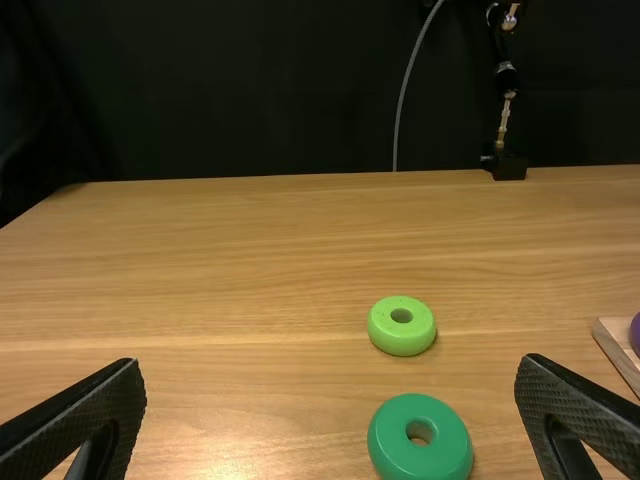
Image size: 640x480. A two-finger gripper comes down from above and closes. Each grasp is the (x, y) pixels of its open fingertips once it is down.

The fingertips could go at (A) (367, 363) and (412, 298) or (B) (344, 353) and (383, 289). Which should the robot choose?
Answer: A

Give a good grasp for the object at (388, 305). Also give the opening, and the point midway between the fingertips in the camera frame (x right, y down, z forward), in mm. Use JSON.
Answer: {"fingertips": [[354, 325], [448, 337]], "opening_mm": 72, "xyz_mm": [60, 73, 306]}

